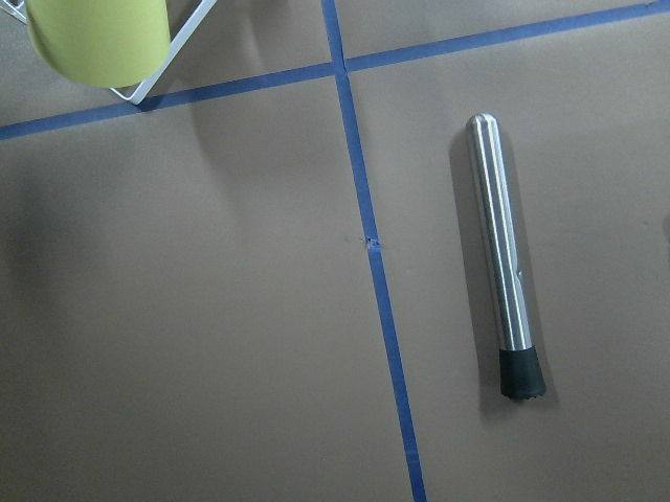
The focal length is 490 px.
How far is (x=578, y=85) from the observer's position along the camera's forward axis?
363mm

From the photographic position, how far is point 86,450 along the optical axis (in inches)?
14.83

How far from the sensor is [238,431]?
376 millimetres

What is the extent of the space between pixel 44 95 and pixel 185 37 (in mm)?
115

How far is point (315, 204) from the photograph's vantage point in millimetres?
367

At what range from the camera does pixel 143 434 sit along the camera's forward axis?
0.38 metres

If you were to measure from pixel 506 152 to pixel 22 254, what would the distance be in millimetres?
374

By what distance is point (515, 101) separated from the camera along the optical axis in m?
0.36

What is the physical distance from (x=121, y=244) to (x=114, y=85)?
0.14 metres

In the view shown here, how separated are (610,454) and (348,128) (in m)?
0.33

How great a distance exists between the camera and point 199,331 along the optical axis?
372 mm

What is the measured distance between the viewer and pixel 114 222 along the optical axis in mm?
367

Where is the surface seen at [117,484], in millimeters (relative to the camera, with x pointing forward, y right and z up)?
(378, -170, -180)

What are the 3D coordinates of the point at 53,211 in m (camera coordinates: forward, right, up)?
(0.367, -0.212, 0.032)

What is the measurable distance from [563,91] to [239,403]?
341 millimetres

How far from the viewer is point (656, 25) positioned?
36.1 centimetres

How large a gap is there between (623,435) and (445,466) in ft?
0.46

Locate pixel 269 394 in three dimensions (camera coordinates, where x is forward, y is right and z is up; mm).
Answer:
(375, -51, -109)
